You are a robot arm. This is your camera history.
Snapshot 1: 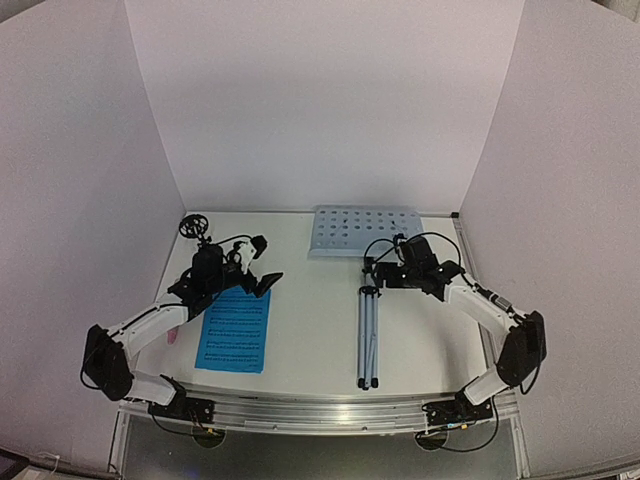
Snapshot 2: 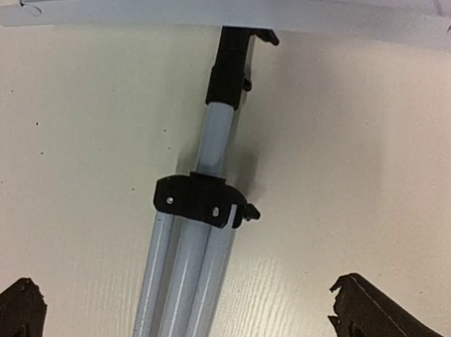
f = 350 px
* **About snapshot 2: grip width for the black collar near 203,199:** 3 centimeters
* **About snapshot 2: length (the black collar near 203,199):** 7 centimeters
